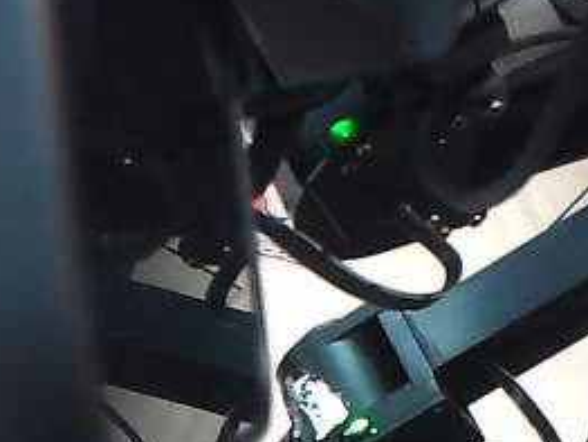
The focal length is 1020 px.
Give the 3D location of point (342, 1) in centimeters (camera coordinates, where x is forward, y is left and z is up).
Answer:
(14.1, -0.7, 3.0)

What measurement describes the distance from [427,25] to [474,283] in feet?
0.995

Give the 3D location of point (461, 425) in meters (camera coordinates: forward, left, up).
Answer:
(0.434, -0.072, -0.088)

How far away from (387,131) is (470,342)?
146 millimetres

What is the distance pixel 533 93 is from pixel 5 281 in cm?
28.9

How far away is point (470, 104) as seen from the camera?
31.9 cm

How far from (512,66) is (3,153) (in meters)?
0.278

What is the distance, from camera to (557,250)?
439 millimetres

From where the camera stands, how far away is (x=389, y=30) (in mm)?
151

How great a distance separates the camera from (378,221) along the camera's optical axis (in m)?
0.343

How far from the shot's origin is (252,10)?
0.138 m

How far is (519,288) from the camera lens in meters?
0.435

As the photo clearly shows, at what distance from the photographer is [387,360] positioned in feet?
1.455

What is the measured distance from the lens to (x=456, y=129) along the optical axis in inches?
12.80

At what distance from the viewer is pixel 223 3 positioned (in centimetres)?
13.8

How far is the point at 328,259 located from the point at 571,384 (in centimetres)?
196.7

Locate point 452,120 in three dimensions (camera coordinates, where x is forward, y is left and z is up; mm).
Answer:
(321, -50, 32)
